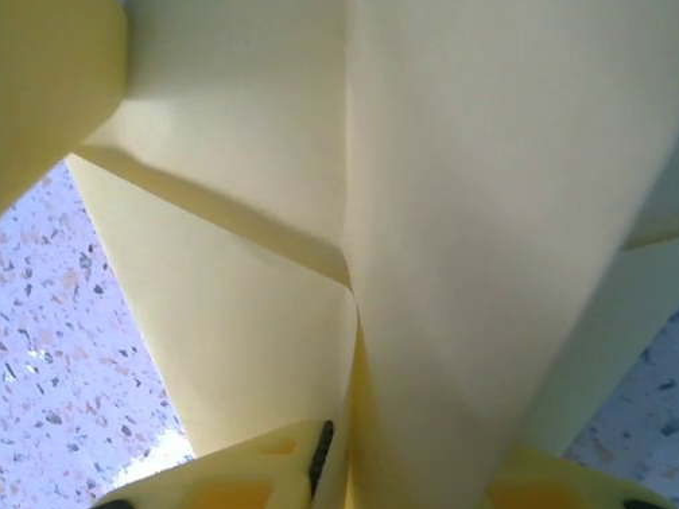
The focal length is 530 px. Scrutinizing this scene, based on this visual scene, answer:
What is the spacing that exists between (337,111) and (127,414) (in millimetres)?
81

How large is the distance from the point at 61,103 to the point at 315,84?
0.04m

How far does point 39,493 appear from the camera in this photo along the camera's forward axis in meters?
0.13

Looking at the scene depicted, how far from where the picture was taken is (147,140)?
0.09m

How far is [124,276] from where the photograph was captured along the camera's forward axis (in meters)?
0.10

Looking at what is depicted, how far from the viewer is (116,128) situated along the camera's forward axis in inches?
3.58

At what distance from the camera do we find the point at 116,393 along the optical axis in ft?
0.39

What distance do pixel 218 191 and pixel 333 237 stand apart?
0.82 inches

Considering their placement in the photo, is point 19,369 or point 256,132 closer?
point 256,132

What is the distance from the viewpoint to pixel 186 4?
8.7 cm

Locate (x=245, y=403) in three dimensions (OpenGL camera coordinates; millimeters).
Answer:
(-17, -28, -99)

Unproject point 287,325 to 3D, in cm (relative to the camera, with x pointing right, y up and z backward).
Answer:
(-0.9, -1.2, -9.2)

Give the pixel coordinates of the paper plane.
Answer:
[473, 124]

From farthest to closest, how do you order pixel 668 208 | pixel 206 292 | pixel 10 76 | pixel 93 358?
1. pixel 93 358
2. pixel 206 292
3. pixel 668 208
4. pixel 10 76

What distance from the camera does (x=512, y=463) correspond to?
0.07 meters

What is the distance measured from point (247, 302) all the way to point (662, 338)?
67 millimetres

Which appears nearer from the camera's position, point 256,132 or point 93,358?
point 256,132

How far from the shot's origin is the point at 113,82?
3.21 inches
